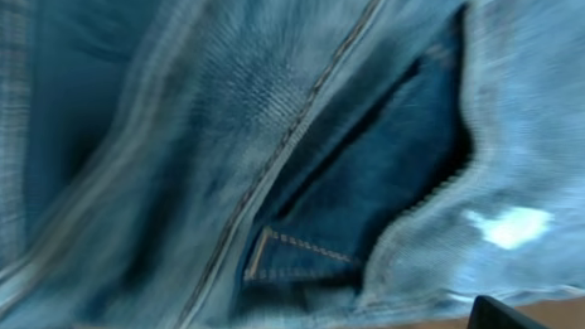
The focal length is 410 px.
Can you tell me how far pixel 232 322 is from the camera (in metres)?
0.124

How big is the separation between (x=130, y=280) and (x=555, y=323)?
9.52 inches

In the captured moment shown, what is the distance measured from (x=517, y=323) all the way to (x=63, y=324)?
0.096 m

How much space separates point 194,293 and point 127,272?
0.020 meters

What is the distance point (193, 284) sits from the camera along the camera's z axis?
11.1 centimetres

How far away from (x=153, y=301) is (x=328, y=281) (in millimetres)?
57

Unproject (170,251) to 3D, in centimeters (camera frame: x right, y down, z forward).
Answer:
(-3.2, 2.3, 10.6)

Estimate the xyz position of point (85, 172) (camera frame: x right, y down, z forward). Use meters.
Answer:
(-0.046, 0.002, 0.088)

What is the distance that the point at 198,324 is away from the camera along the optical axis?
118 millimetres

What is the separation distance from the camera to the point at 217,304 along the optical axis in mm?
119

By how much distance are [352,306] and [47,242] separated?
0.101 m

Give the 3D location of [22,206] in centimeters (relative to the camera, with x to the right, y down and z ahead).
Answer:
(-5.7, 0.9, 8.3)

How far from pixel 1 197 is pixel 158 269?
0.041 metres

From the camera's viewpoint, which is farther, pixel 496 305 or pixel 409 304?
pixel 409 304

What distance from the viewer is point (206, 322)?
0.390 ft

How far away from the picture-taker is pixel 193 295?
113mm

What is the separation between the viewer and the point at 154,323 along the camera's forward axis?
0.364 ft

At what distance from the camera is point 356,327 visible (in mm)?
152

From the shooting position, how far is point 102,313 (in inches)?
4.06
